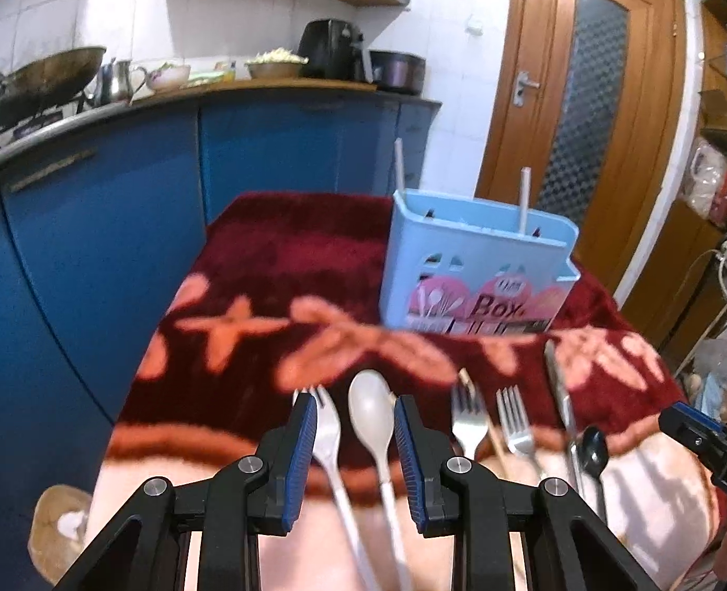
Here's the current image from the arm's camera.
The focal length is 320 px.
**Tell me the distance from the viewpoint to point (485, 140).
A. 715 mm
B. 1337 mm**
B

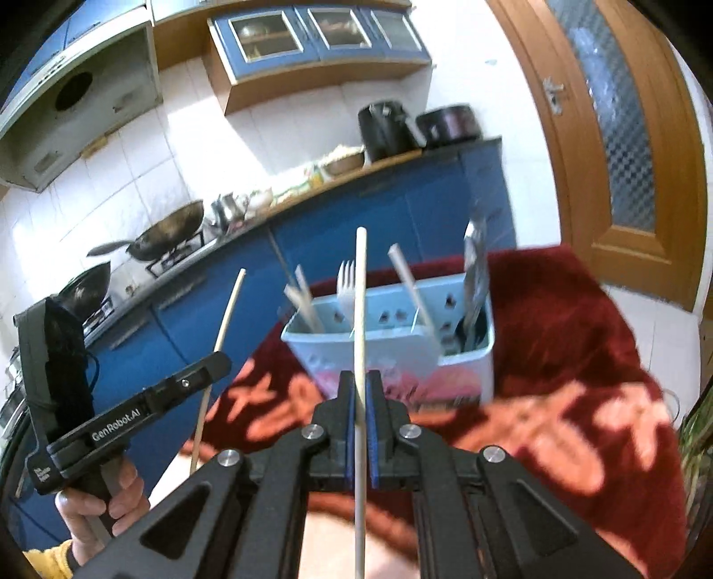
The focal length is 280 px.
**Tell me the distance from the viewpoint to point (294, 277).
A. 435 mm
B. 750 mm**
B

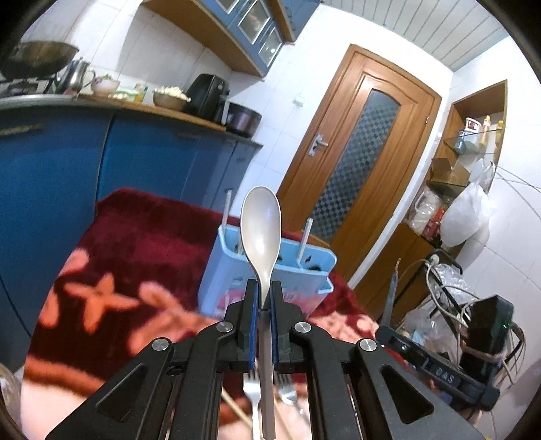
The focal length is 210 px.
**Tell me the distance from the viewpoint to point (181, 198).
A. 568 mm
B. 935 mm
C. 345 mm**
B

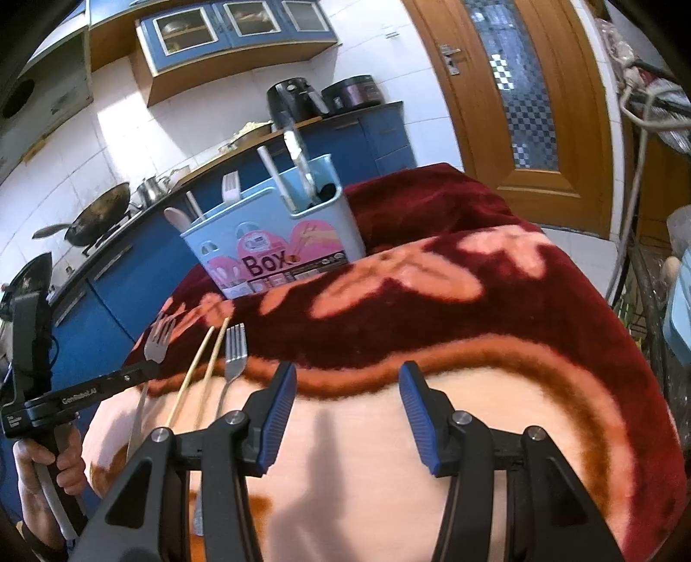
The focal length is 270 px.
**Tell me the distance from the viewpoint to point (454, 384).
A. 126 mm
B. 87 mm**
A

